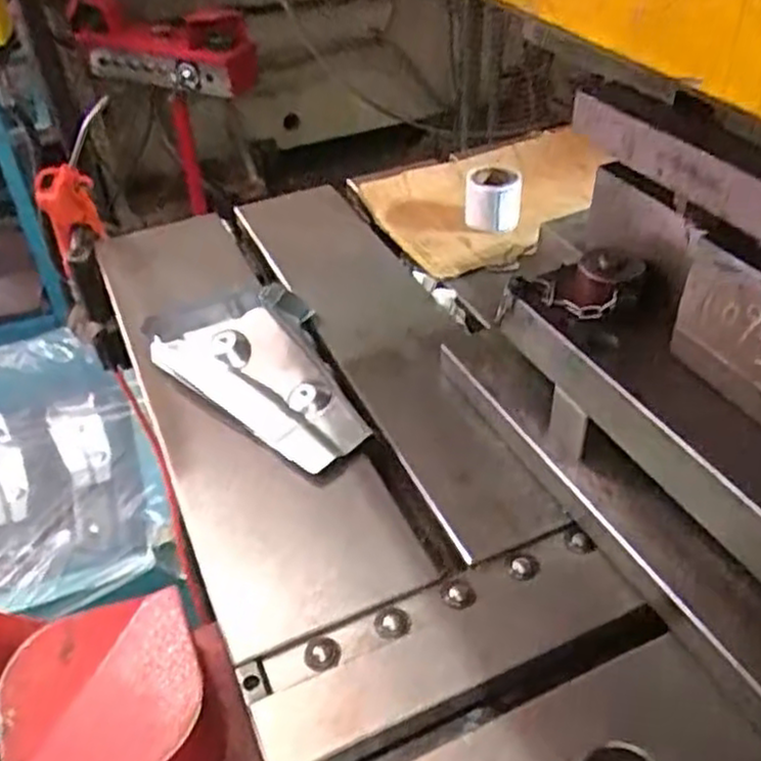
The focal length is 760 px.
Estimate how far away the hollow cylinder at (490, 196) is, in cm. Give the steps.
Edges: (493, 167), (493, 233)
True size ≈ 7.7 cm
Apparent size = 233 − 167 = 66 px
Distance = focal length × true size / apparent size = 760 × 7.7 / 66 = 88.7 cm
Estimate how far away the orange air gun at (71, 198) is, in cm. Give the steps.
Edges: (108, 96), (66, 278)
True size ≈ 22.3 cm
Apparent size = √((108 − 66)² + (278 − 96)²) = 187 px
Distance = focal length × true size / apparent size = 760 × 22.3 / 187 = 90.6 cm
